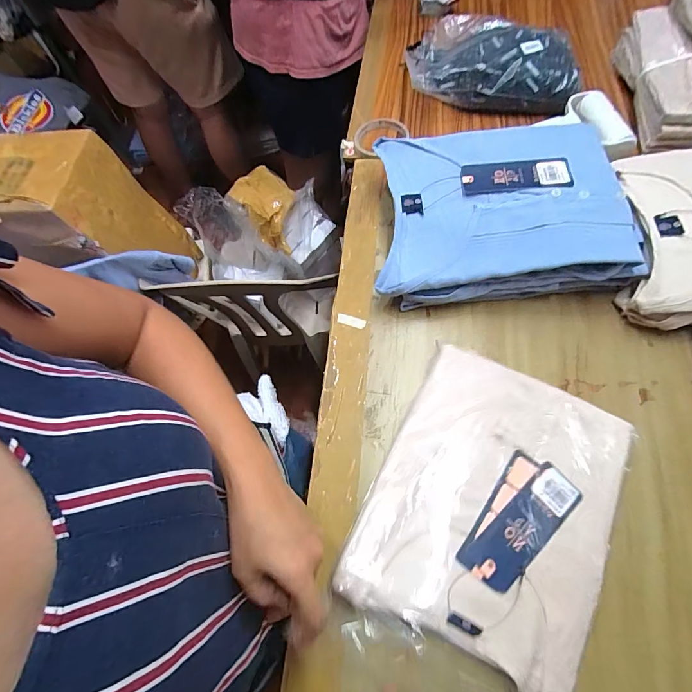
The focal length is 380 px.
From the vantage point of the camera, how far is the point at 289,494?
11.54 inches

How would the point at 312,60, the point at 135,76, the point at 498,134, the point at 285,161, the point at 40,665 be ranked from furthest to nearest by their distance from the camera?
1. the point at 135,76
2. the point at 285,161
3. the point at 312,60
4. the point at 498,134
5. the point at 40,665

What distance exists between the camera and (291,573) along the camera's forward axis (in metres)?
0.256

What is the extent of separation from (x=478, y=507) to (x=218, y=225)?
2.553 ft

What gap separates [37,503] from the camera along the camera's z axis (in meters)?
0.159

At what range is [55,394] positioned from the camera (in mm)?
183

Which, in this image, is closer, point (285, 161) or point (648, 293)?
point (648, 293)

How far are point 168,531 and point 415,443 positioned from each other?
0.766 ft

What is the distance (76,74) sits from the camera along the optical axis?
5.131 ft

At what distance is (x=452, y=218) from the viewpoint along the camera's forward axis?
17.10 inches

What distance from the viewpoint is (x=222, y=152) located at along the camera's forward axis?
143.3 centimetres

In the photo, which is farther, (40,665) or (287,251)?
(287,251)

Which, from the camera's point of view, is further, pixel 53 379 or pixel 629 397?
pixel 629 397

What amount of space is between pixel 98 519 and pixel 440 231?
403mm

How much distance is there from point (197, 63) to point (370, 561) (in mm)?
1310

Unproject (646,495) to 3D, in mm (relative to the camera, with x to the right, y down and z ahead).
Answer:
(292, 146, 356)

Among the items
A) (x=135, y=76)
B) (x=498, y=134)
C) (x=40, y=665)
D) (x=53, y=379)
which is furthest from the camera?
(x=135, y=76)

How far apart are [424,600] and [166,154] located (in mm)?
1612

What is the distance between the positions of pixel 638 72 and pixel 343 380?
64.7 centimetres

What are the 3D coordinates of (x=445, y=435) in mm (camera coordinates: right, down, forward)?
(98, 88, 365)

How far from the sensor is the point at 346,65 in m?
0.836

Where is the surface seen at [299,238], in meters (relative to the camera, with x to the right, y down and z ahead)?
(-0.102, -0.238, 0.850)

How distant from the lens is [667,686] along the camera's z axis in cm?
29.5
